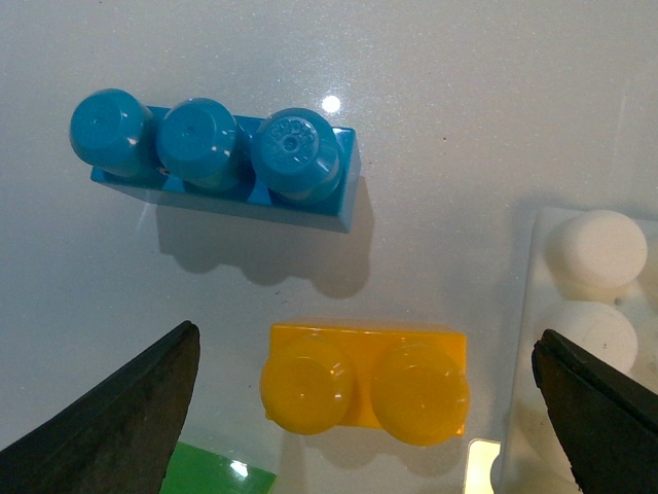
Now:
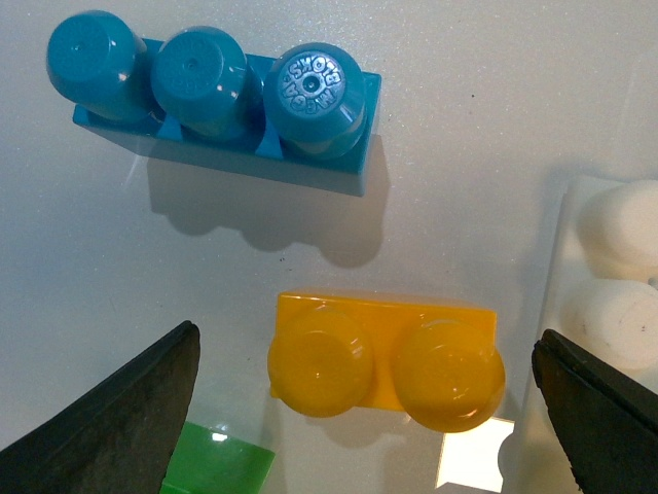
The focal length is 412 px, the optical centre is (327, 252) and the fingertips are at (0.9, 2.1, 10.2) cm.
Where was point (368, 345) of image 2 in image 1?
[349, 368]
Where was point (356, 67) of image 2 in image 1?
[328, 127]
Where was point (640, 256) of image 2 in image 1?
[597, 279]
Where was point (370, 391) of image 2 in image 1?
[352, 411]
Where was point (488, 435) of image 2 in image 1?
[479, 458]
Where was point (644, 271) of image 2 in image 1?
[602, 292]
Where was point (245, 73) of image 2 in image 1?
[236, 134]
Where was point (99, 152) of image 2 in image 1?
[113, 202]
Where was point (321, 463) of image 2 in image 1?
[319, 484]
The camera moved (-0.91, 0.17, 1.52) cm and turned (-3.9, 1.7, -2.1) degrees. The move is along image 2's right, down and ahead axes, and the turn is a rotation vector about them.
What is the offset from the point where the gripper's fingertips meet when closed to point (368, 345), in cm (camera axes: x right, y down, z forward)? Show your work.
Same point in image 1: (349, 368)
Lens distortion: small
Without the rotation = (349, 368) rotated by (3.9, -1.7, 2.1) degrees = (333, 339)
Shift in x = 333 - 368 = -35 px
Pixels from centre = 333 - 327 = 6 px
Depth = (focal length * move right - pixels from centre * move ahead) / shift = (412 * (-0.91) - 6 * 1.52) / (-35) = (-374.92 - 9.12) / (-35) = -384.04 / (-35) = 11.0 cm
Right of the camera = (x - centre x) * depth / focal length = (368 - 327) * 11.0 / 412 = 1.1 cm
Down from the camera = (y - centre y) * depth / focal length = (345 - 252) * 11.0 / 412 = 2.5 cm
From the fingertips = (right, down, depth) - fingertips = (1.1, 2.5, 11.0) - (0.9, 2.1, 10.2) = (0.2, 0.4, 0.8) cm
Between the fingers? maybe
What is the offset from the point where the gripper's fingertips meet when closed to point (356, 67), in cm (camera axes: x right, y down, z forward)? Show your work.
Same point in image 1: (328, 127)
Lens distortion: small
Without the rotation = (328, 127) rotated by (3.9, -1.7, 2.1) degrees = (321, 96)
Shift in x = 321 - 356 = -35 px
Pixels from centre = 321 - 327 = -6 px
Depth = (focal length * move right - pixels from centre * move ahead) / shift = (412 * (-0.91) - (-6) * 1.52) / (-35) = (-374.92 - (-9.12)) / (-35) = -365.8 / (-35) = 10.5 cm
Right of the camera = (x - centre x) * depth / focal length = (356 - 327) * 10.5 / 412 = 0.7 cm
Down from the camera = (y - centre y) * depth / focal length = (67 - 252) * 10.5 / 412 = -4.7 cm
From the fingertips = (right, down, depth) - fingertips = (0.7, -4.7, 10.5) - (0.9, 2.1, 10.2) = (-0.2, -6.8, 0.3) cm
Between the fingers? no
